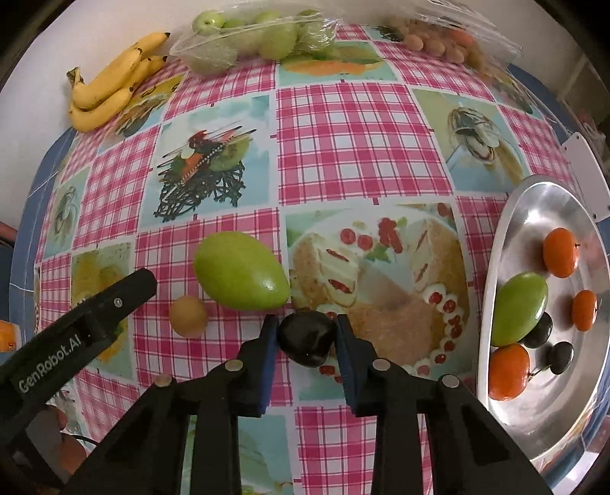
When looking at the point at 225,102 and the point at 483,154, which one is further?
the point at 225,102

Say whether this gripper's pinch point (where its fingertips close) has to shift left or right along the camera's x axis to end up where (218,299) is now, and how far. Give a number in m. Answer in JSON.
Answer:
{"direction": "left", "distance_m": 0.045}

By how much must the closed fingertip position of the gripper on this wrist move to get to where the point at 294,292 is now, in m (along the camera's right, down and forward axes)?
(-0.007, -0.019, 0.005)

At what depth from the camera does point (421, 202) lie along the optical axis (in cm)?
13.7

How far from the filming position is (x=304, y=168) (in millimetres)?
150

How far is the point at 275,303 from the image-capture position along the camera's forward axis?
11.7 centimetres

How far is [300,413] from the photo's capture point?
11.8cm

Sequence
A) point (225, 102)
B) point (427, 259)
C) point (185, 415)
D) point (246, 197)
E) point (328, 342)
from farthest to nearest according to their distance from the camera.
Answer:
point (225, 102), point (246, 197), point (427, 259), point (328, 342), point (185, 415)

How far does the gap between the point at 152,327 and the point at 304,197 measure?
14.1cm

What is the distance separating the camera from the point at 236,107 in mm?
170

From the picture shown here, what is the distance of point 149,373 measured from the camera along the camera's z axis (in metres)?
0.131

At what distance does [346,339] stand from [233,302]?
0.187 feet

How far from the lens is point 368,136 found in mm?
151

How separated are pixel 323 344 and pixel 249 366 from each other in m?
0.041

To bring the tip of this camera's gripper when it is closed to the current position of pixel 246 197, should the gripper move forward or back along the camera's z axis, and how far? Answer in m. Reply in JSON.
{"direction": "forward", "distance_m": 0.021}

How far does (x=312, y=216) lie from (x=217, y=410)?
4.60 inches

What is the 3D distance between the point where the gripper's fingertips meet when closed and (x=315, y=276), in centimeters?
2.9

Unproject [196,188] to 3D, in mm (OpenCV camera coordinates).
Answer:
(-80, -55, 157)

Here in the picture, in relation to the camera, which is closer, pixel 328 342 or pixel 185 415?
pixel 185 415

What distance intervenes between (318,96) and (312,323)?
17.9 cm

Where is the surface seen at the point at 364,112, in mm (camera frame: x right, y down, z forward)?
(49, -120, 156)

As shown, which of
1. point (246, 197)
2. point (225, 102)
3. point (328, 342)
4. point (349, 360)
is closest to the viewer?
point (349, 360)

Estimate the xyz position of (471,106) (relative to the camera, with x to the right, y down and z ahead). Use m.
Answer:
(0.168, -0.156, 0.150)

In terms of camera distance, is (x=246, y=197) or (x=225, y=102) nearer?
(x=246, y=197)

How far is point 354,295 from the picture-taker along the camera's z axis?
13.0 cm

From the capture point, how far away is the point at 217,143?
164 millimetres

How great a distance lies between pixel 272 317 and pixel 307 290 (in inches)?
1.09
